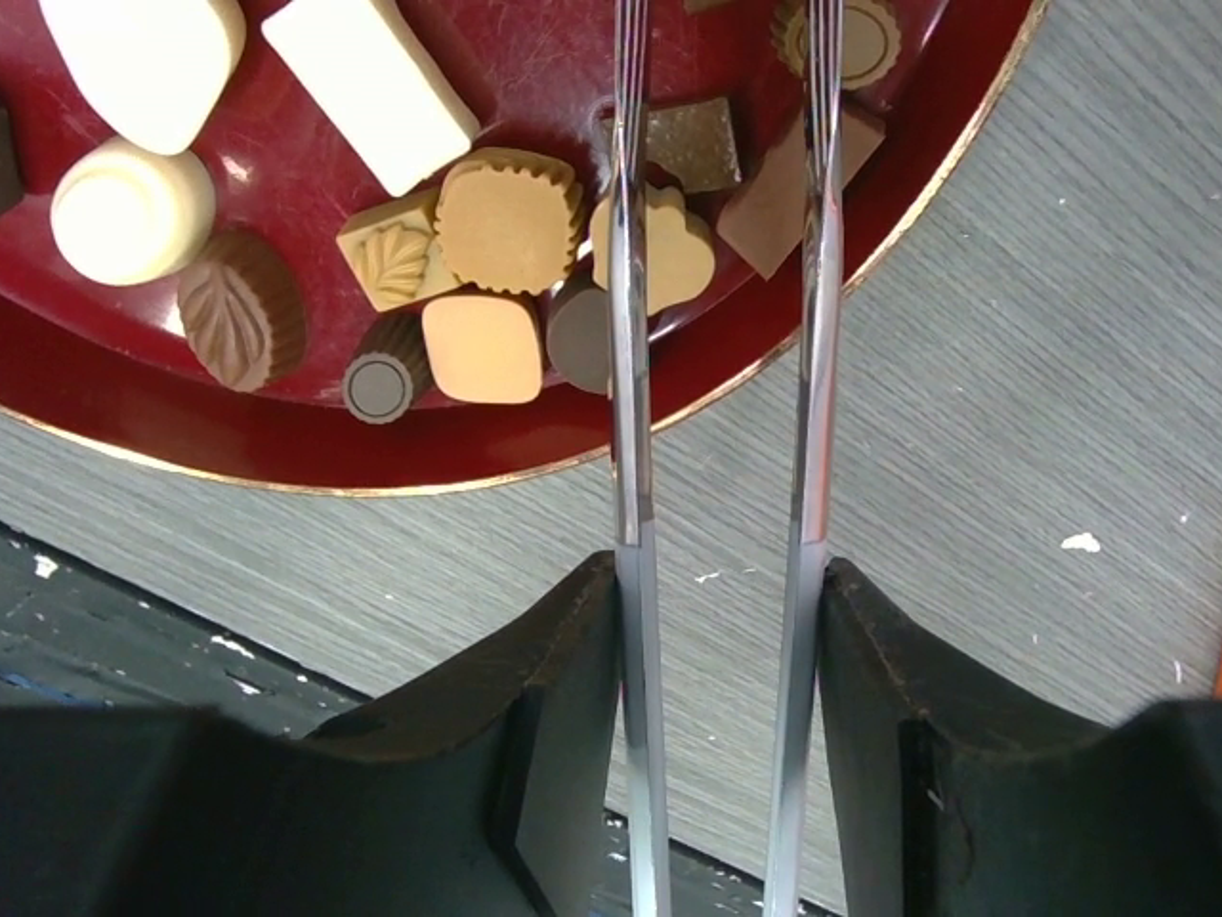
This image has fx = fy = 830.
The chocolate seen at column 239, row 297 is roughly 2.6 centimetres across.
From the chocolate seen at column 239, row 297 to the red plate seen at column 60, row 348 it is 5.9 centimetres.
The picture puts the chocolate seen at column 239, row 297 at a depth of 18.1 centimetres.
